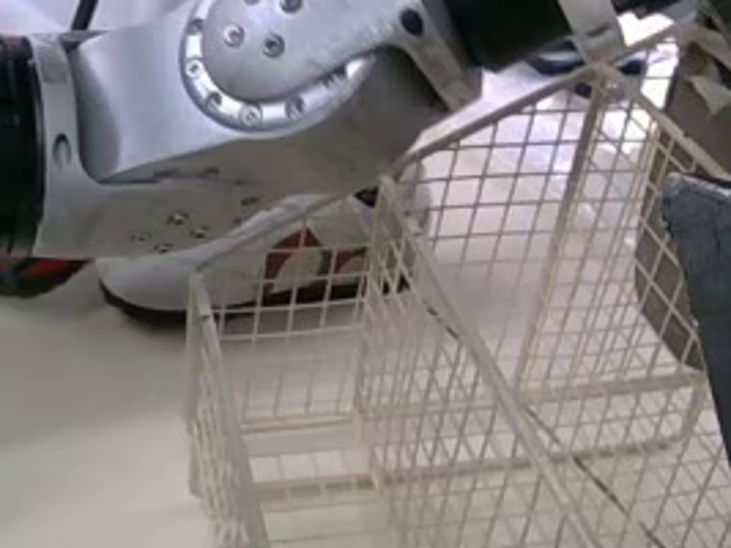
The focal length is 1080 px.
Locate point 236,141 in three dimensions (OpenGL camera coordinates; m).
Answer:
(-0.031, 0.032, -0.251)

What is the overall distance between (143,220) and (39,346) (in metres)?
0.211

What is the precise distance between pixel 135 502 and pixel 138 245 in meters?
0.154

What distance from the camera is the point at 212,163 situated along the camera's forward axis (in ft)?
0.848

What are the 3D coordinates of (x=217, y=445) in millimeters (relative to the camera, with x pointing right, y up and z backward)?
(-51, -57, -366)

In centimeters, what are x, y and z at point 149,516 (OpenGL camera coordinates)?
(-8.1, -8.9, -40.1)

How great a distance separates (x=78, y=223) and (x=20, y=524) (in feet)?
0.551

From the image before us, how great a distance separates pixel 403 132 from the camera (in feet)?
0.869

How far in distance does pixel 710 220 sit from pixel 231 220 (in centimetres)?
19.6

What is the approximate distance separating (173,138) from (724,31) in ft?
0.419

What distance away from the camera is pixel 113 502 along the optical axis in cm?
40.3

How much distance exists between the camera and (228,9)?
0.822ft

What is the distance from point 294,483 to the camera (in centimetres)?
41.7

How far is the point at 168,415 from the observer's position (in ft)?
1.450

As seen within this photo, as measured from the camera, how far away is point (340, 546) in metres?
0.399

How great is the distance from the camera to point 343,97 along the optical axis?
0.801 ft

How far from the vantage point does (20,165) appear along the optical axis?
25.7 cm
